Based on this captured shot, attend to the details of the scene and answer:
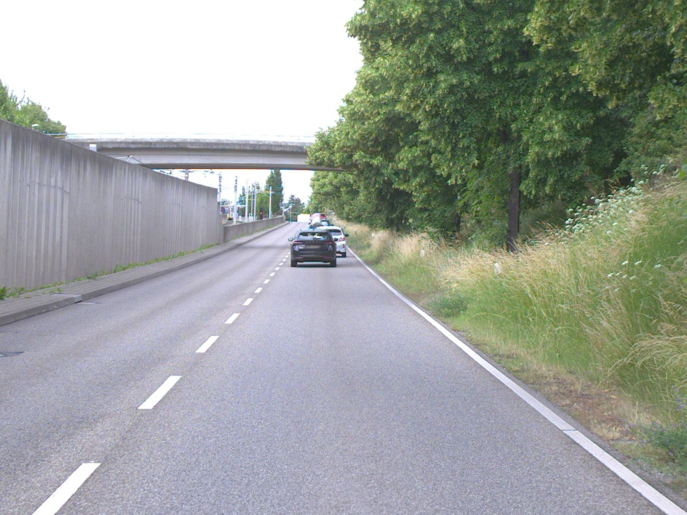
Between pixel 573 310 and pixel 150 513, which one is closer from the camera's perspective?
pixel 150 513

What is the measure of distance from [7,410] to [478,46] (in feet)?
67.8

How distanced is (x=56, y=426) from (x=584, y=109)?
21.6 metres

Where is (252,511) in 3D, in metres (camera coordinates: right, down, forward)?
(-0.50, 1.38, 8.31)

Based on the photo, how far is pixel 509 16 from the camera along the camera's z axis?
3218 cm

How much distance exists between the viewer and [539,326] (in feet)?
70.2

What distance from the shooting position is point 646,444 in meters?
11.2

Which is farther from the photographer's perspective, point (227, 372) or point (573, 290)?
point (573, 290)

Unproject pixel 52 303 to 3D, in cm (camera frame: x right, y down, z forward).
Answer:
(-525, 83, 2742)

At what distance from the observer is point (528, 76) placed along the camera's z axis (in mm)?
32430

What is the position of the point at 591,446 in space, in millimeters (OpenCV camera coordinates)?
(1793, 1360, 10989)

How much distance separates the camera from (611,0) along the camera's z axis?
13432 millimetres

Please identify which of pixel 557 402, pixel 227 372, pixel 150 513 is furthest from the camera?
pixel 227 372

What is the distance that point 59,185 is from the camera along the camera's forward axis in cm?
3298

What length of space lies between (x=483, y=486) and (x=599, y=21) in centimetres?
564

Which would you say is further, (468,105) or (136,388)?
(468,105)

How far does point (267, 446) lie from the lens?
1082 centimetres

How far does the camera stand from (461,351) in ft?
64.2

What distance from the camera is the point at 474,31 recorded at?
32.1 meters

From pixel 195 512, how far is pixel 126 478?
3.90ft

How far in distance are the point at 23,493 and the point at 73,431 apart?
2704 millimetres

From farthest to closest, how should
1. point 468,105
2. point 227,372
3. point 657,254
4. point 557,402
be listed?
point 468,105, point 657,254, point 227,372, point 557,402

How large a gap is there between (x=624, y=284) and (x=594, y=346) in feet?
5.60
